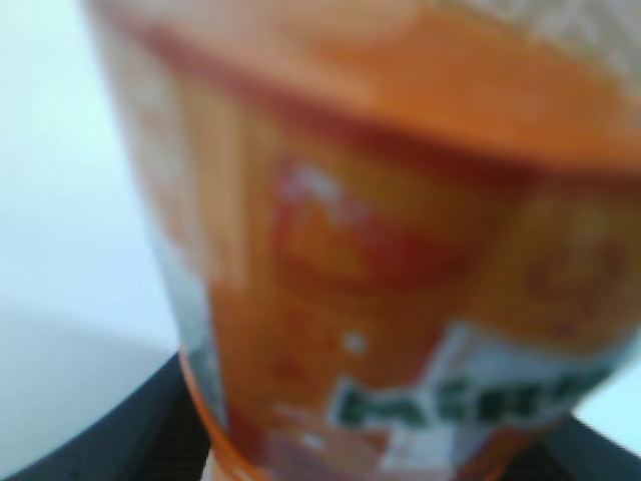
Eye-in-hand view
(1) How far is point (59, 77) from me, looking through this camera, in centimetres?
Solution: Approximately 28.5 centimetres
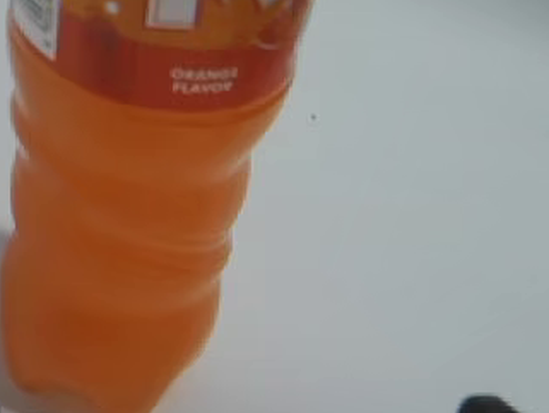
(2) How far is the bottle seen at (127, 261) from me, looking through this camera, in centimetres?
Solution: Approximately 18.6 centimetres
